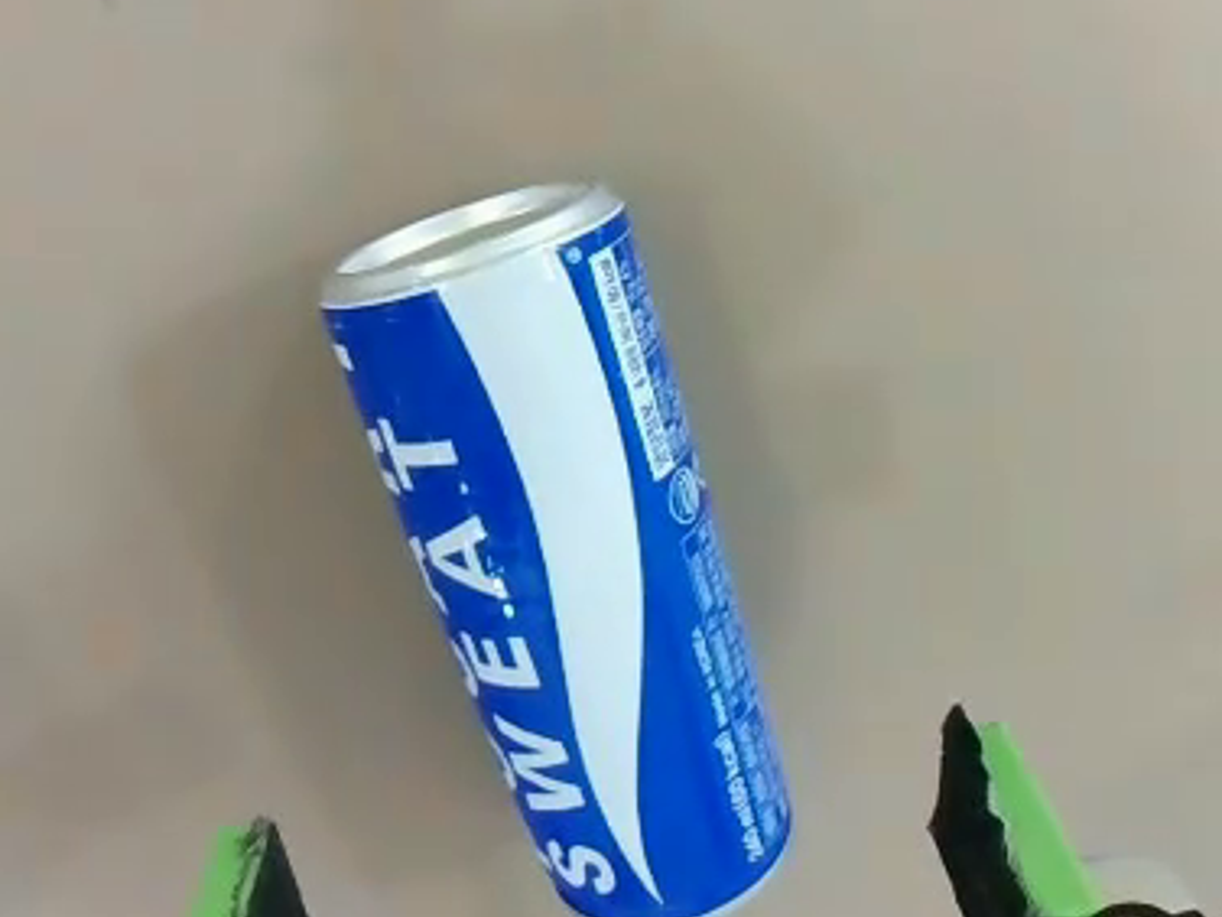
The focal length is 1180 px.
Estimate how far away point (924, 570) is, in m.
0.253
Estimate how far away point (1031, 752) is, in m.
0.276
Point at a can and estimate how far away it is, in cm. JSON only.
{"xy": [495, 330], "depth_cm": 16.5}
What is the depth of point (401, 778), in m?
0.245
